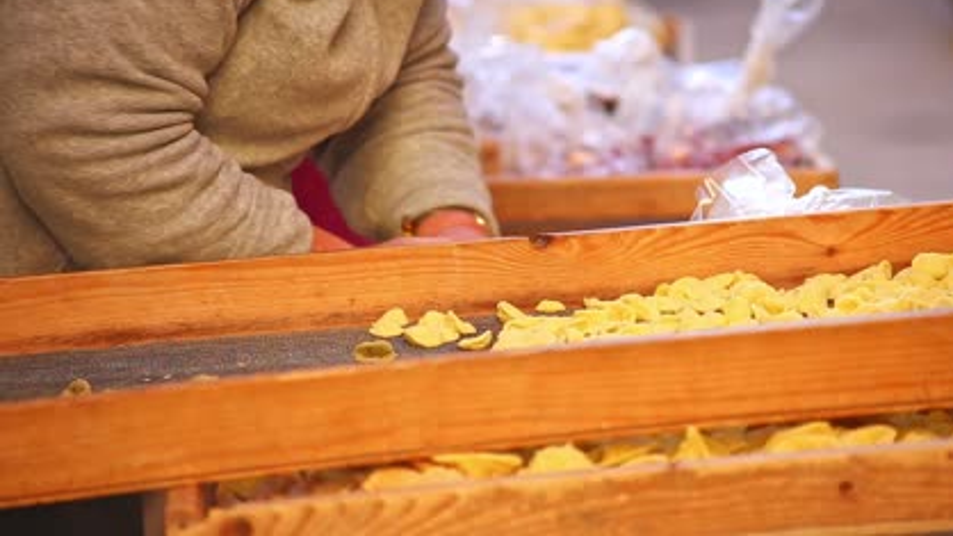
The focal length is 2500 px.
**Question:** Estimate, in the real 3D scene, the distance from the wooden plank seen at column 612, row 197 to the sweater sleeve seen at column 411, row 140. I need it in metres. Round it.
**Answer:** About 0.5 metres

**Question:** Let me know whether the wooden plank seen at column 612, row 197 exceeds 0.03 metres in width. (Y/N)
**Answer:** Y

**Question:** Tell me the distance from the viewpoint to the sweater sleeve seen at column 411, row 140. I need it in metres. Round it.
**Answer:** About 2.9 metres

